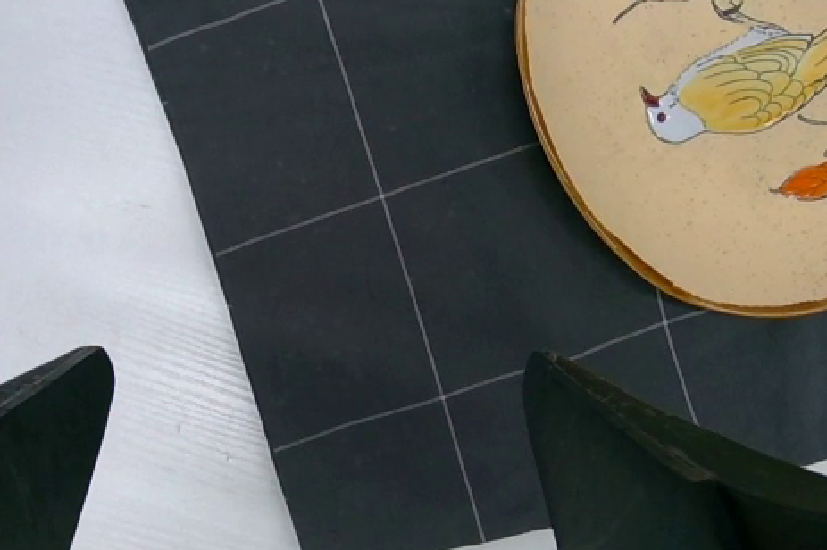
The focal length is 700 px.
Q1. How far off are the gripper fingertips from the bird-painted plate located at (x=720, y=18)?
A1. The straight-line distance between the gripper tips and the bird-painted plate located at (x=720, y=18) is 9.0 inches.

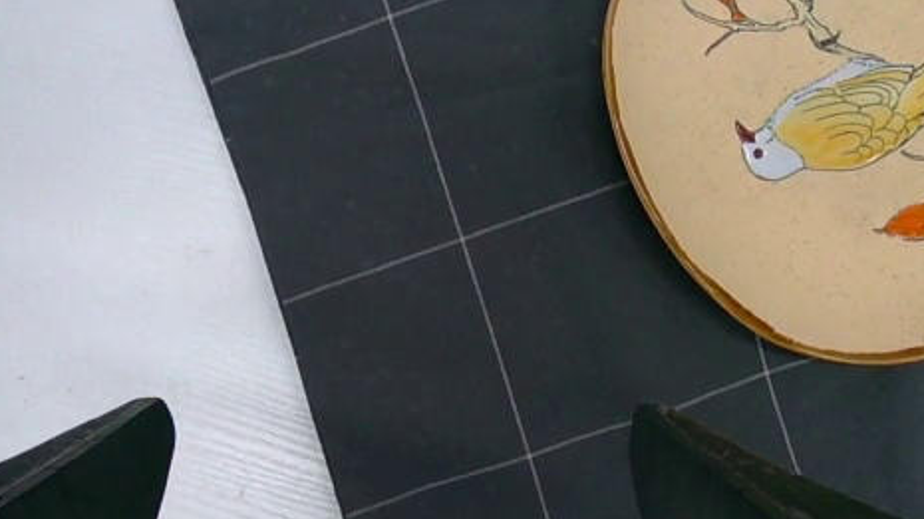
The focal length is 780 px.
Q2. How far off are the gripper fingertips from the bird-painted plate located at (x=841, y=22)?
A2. The straight-line distance between the gripper tips and the bird-painted plate located at (x=841, y=22) is 9.5 inches.

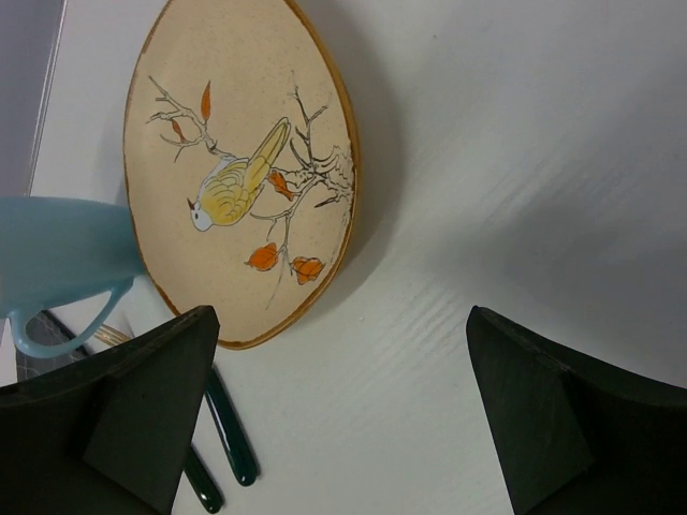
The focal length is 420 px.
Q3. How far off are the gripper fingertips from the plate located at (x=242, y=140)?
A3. The straight-line distance between the gripper tips and the plate located at (x=242, y=140) is 5.1 inches.

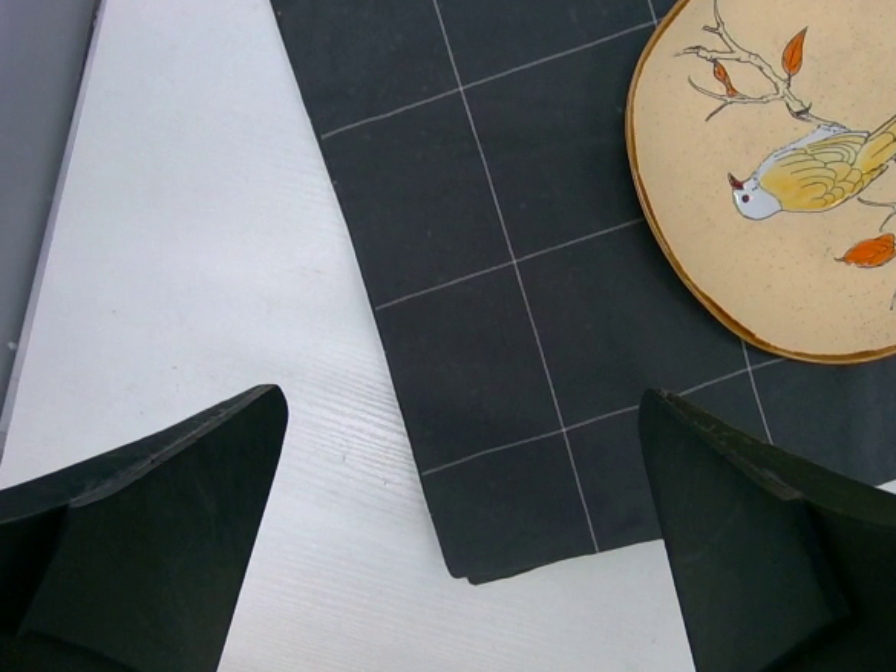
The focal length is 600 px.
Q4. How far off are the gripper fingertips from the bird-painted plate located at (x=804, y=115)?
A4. The straight-line distance between the gripper tips and the bird-painted plate located at (x=804, y=115) is 9.3 inches.

